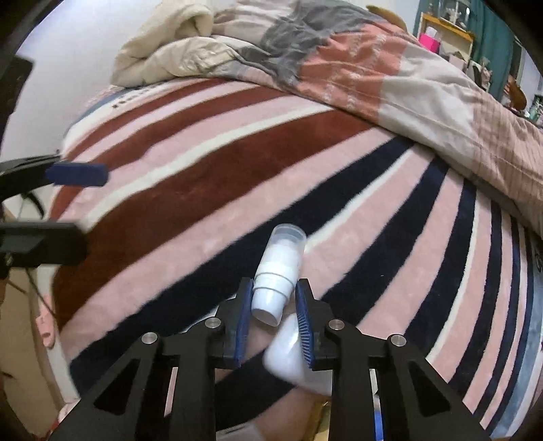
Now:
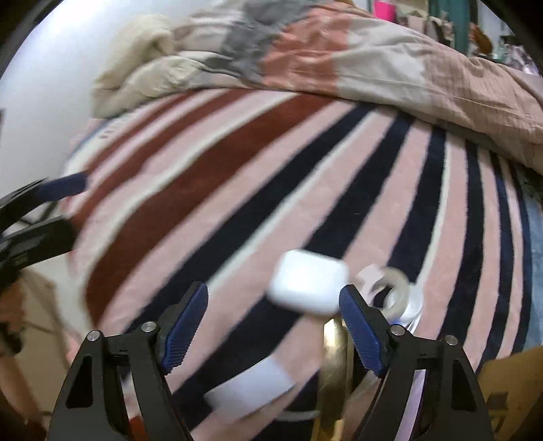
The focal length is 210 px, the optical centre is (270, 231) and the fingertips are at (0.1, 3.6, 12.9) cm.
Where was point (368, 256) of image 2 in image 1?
[384, 328]
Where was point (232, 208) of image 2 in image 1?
[235, 235]
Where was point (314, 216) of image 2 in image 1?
[332, 271]
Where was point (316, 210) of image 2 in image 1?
[336, 263]
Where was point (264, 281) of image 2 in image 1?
[262, 344]
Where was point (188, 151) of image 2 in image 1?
[195, 147]
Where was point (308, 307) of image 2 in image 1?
[306, 385]
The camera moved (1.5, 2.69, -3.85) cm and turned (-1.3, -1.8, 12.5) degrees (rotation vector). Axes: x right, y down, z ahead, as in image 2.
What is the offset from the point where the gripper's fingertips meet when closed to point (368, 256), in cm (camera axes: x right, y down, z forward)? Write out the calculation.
Same point in image 1: (384, 328)
Lens distortion: too large to triangulate
Estimated depth ≈ 15.2 cm
Right of the camera ≈ 7.7 cm
Down from the camera ≈ 2.0 cm
Offset = (right, down, depth) − fingertips = (7.7, 2.0, 15.2) − (0.1, 3.6, 12.9) = (7.6, -1.6, 2.3) cm
Is that point where the fingertips would close? no
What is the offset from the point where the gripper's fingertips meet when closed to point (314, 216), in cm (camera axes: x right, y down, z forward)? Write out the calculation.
Same point in image 1: (332, 271)
Lens distortion: small
With the camera's turn undone = (332, 271) rotated by (1.3, 1.8, -12.5) degrees = (346, 251)
Disparity in y = 251 − 216 = 35 px
Pixels from centre = 251 − 231 = 20 px
Depth = (focal length × move down − pixels from centre × move ahead) ÷ disparity = (210 × 2.69 − 20 × (-3.85)) ÷ 35 = (564.9 − (-77)) ÷ 35 = 641.9 ÷ 35 = 18.3 cm
Right of the camera = (x − centre x) × depth ÷ focal length = (314 − 270) × 18.3 ÷ 210 = 3.8 cm
Down from the camera = (y − centre y) × depth ÷ focal length = (216 − 231) × 18.3 ÷ 210 = -1.3 cm
Offset = (right, down, depth) − fingertips = (3.8, -1.3, 18.3) − (0.1, 3.6, 12.9) = (3.7, -4.9, 5.4) cm
Is that point where the fingertips would close? no
